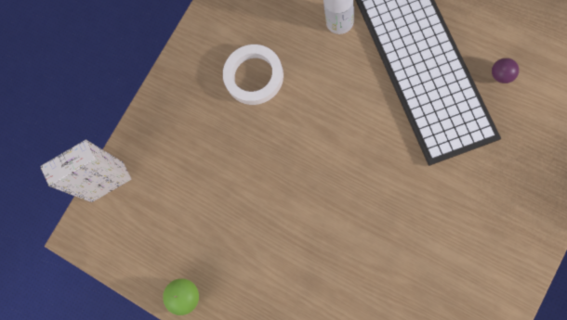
Question: Find the depth of the keyboard at (418, 51). Answer in mm. Roughly is fine. Spell it out.
Answer: One thousand one hundred seventy-five millimetres.

Question: Find the distance between the box at (85, 172) and the keyboard at (418, 51). Answer in mm. Roughly is fine. Spell it out.
Answer: Six hundred twenty-three millimetres.

Question: Calculate the distance from the bottle at (338, 5) to the spot at (35, 177). Answer in mm. Roughly is fine. Spell it out.
Answer: One thousand four hundred thirty-one millimetres.

Question: Tell me the distance from the camera to the box at (85, 172). Answer in mm. Roughly is fine. Spell it out.
Answer: One thousand fifty-five millimetres.

Question: what is distance of the bottle at (338, 5) to the camera
Answer in mm. Roughly is fine. Spell it out.
Answer: One thousand one hundred two millimetres.

Question: Could you tell me how far apart the spot at (64, 171) and the spot at (410, 21) really are in mm? Roughly is fine. Spell it out.
Answer: Six hundred sixty-five millimetres.

Question: depth of the spot at (432, 78)
Answer in mm. Roughly is fine. Spell it out.
Answer: One thousand one hundred fifty-nine millimetres.

